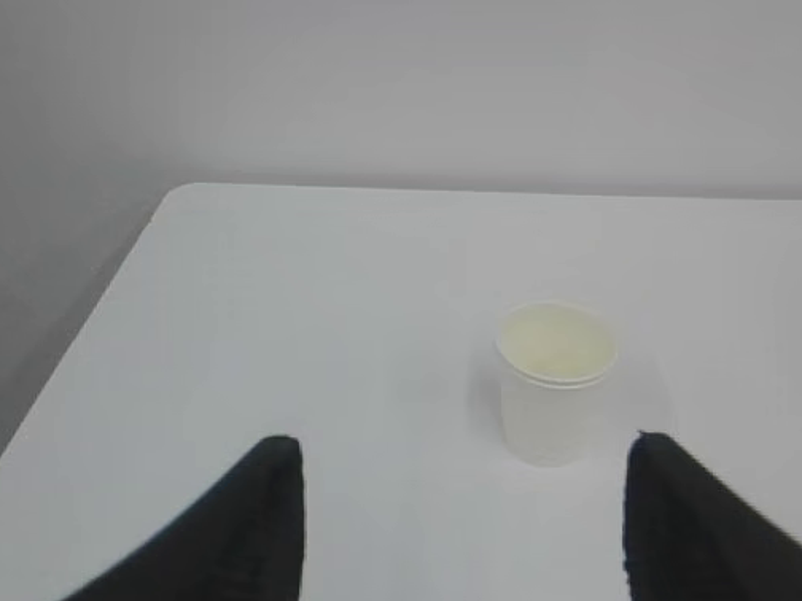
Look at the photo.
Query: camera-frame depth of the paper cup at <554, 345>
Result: around 49.0cm
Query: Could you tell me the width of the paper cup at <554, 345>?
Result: around 5.9cm
